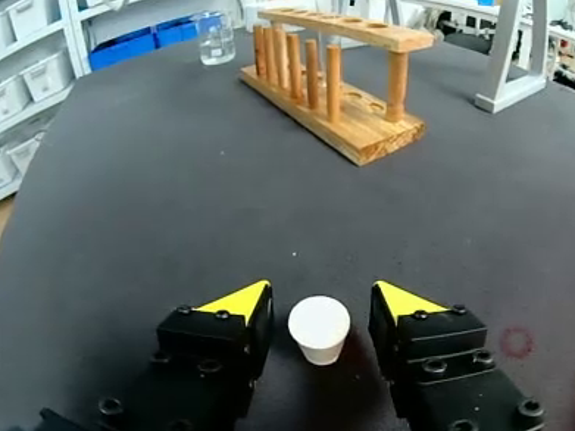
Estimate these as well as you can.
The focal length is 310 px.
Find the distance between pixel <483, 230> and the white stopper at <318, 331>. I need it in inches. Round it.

5

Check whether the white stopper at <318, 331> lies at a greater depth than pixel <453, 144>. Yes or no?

no

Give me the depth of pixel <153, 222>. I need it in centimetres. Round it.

19

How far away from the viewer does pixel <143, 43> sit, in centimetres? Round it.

143

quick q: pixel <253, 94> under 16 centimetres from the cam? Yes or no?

no

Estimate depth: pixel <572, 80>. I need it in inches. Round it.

69

